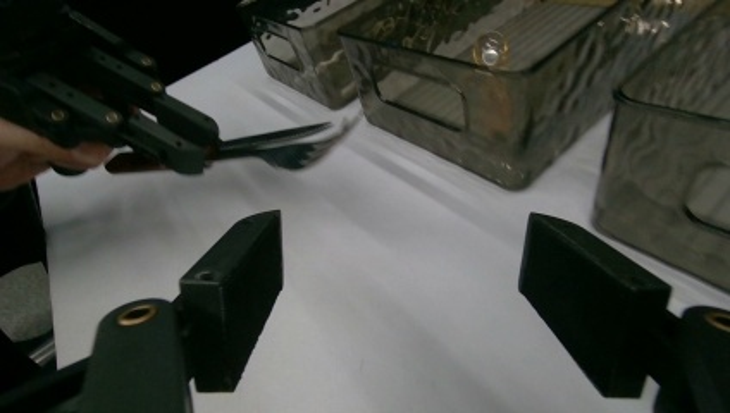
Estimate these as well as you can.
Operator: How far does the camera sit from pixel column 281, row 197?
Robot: In this image, the depth of pixel column 281, row 197 is roughly 278 millimeters.
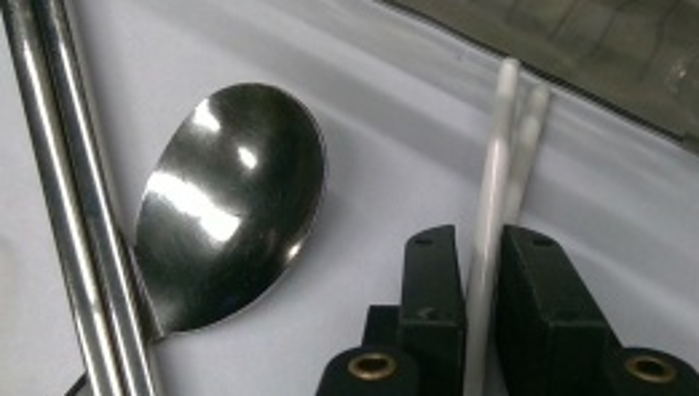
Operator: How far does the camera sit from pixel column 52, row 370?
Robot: In this image, the depth of pixel column 52, row 370 is roughly 115 millimeters.
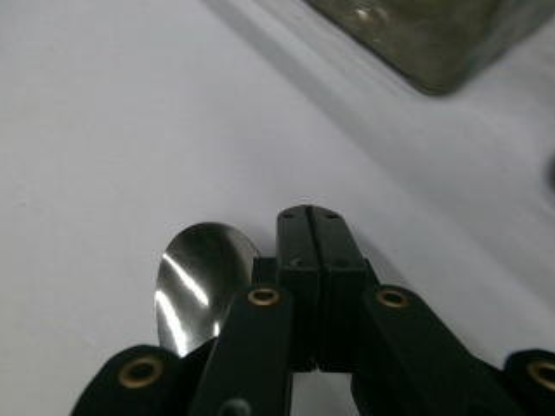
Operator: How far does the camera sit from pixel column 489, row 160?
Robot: In this image, the depth of pixel column 489, row 160 is roughly 122 millimeters.
